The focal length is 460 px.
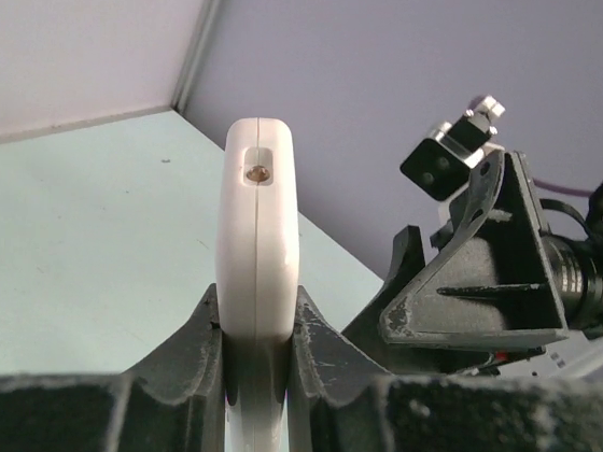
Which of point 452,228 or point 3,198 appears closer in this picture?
point 452,228

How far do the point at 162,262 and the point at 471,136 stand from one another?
1.549 ft

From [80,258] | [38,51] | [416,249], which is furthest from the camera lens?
[38,51]

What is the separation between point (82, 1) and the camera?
0.679m

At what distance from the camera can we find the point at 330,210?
0.938 m

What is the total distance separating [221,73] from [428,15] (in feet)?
1.403

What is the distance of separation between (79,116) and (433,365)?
0.769m

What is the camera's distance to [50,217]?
610 millimetres

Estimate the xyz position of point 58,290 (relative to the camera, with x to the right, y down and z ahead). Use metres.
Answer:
(-0.294, 0.077, 0.536)

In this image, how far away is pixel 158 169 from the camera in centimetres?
80.2

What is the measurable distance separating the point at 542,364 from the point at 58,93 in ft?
2.619

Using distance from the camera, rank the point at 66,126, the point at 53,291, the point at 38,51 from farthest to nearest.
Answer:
the point at 66,126 > the point at 38,51 > the point at 53,291

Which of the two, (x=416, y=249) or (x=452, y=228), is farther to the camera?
(x=416, y=249)

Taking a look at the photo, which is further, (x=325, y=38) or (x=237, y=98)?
(x=237, y=98)

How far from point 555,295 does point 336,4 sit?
72.6 cm

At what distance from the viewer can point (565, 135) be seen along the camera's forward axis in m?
0.706

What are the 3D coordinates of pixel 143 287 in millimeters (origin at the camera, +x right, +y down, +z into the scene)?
(-211, 82, 600)

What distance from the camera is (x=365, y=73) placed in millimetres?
822

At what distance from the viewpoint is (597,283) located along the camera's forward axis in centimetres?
27.1

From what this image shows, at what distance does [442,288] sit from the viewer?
21.6cm

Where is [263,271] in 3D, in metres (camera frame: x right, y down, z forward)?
(-0.008, 0.009, 0.089)

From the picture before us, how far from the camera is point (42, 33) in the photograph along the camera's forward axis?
654mm

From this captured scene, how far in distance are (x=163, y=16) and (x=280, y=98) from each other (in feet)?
0.859
